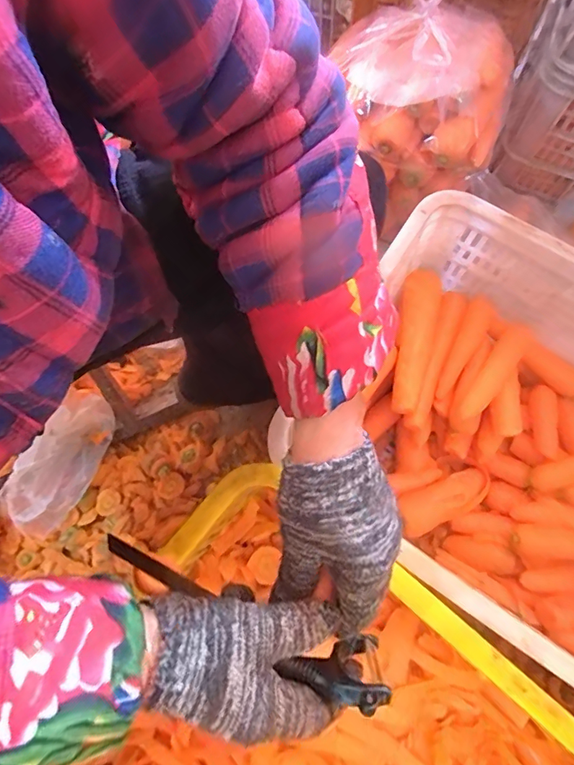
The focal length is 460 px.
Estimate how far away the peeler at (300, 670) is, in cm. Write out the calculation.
Opposite edges: (107, 545), (374, 651)
True size ≈ 18.0 cm
Size in pixels = √((374 - 107)² + (651 - 545)²) = 287 px
Depth = focal length · true size / size in pixels = 460 · 18.0 / 287 = 28.9 cm
